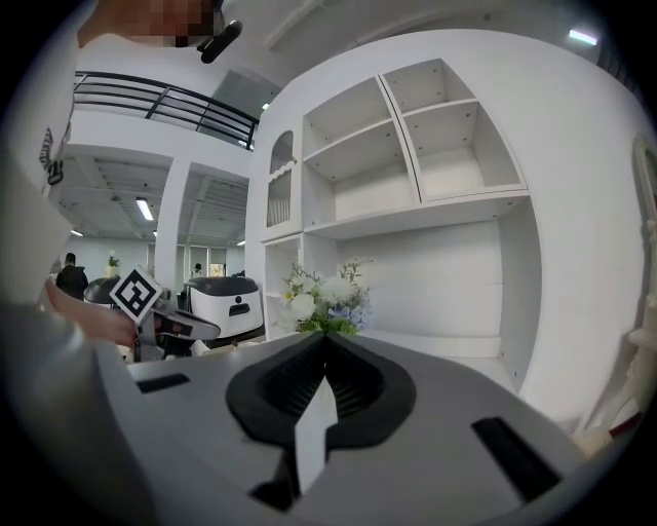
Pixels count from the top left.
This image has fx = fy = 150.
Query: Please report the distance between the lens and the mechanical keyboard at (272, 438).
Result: No mechanical keyboard in view, so I can't say.
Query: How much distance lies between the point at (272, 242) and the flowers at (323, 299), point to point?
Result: Roughly 52.0 centimetres in a straight line.
